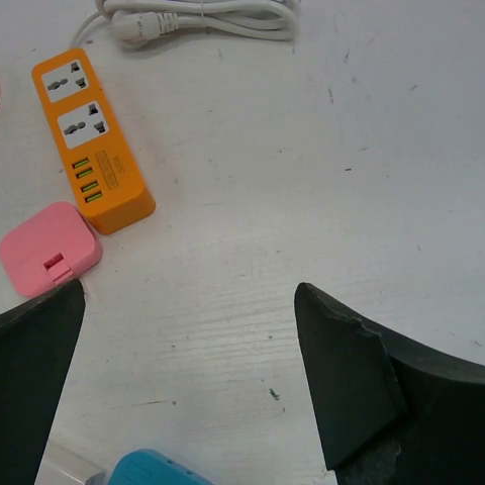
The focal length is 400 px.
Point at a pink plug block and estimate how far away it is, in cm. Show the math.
Pixel: (53, 248)
Opposite edges: (9, 275), (86, 226)
Apparent size = sqrt((86 - 9)^2 + (275 - 226)^2) = 91 px
Actual size ≈ 6.3 cm
Depth = focal length * actual size / apparent size = 400 * 6.3 / 91 = 27.7 cm
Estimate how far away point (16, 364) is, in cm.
9.8
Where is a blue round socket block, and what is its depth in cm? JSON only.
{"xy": [144, 467], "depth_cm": 22.0}
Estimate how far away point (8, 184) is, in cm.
32.5
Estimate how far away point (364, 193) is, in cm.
28.0
